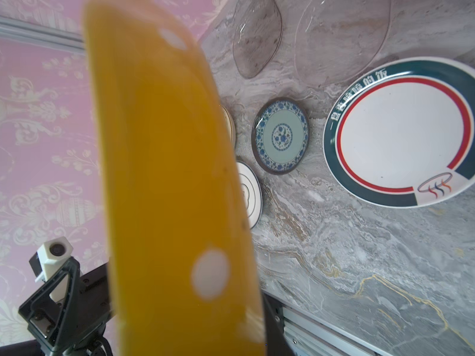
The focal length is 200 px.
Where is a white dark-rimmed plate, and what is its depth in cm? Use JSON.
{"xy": [249, 182], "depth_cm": 52.4}
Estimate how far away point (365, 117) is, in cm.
30.4
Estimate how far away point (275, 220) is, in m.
0.470
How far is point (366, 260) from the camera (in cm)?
32.3
